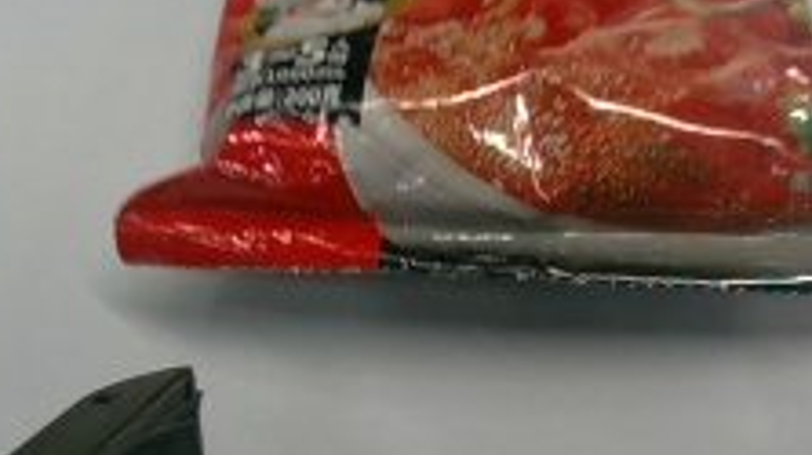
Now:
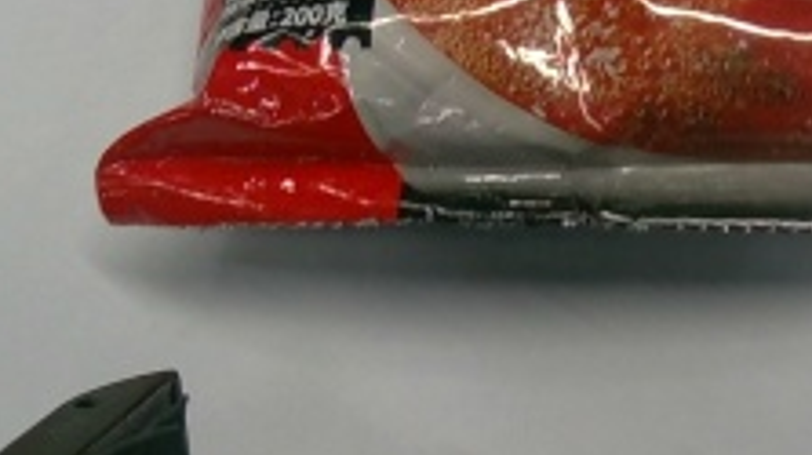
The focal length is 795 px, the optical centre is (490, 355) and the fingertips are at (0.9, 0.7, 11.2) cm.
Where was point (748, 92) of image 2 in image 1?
[669, 175]
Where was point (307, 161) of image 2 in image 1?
[300, 217]
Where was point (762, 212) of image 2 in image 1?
[681, 273]
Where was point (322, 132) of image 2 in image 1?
[314, 194]
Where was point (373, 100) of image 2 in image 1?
[360, 169]
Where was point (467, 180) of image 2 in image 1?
[436, 237]
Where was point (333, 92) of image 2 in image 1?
[326, 161]
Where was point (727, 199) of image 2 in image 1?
[653, 260]
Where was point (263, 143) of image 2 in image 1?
[263, 201]
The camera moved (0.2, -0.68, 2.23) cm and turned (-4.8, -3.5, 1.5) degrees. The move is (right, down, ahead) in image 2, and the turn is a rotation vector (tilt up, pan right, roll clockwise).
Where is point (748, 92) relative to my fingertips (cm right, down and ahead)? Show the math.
Same point in image 1: (669, 175)
Lens distortion: small
Without the rotation = (669, 175) rotated by (4.8, 3.5, -1.5) degrees = (720, 94)
Shift in x = 720 - 748 = -28 px
Pixels from centre = 720 - 490 = 230 px
Depth = (focal length * move right - pixels from centre * move ahead) / shift = (795 * 0.2 - 230 * 2.23) / (-28) = (159 - 512.9) / (-28) = -353.9 / (-28) = 12.6 cm
Right of the camera = (x - centre x) * depth / focal length = (748 - 490) * 12.6 / 795 = 4.1 cm
Down from the camera = (y - centre y) * depth / focal length = (92 - 355) * 12.6 / 795 = -4.2 cm
Offset = (right, down, depth) - fingertips = (4.1, -4.2, 12.6) - (0.9, 0.7, 11.2) = (3.2, -4.9, 1.4) cm
Would the fingertips close on that exact spot? no
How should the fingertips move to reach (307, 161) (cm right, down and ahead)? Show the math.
Same point in image 1: (300, 217)
Lens distortion: small
Without the rotation = (300, 217) rotated by (4.8, 3.5, -1.5) degrees = (343, 154)
Shift in x = 343 - 307 = 36 px
Pixels from centre = 343 - 490 = -147 px
Depth = (focal length * move right - pixels from centre * move ahead) / shift = (795 * 0.2 - (-147) * 2.23) / 36 = (159 - (-327.81)) / 36 = 486.81 / 36 = 13.5 cm
Right of the camera = (x - centre x) * depth / focal length = (307 - 490) * 13.5 / 795 = -3.1 cm
Down from the camera = (y - centre y) * depth / focal length = (161 - 355) * 13.5 / 795 = -3.3 cm
Offset = (right, down, depth) - fingertips = (-3.1, -3.3, 13.5) - (0.9, 0.7, 11.2) = (-4.0, -4.0, 2.3) cm
Would the fingertips close on that exact spot? no
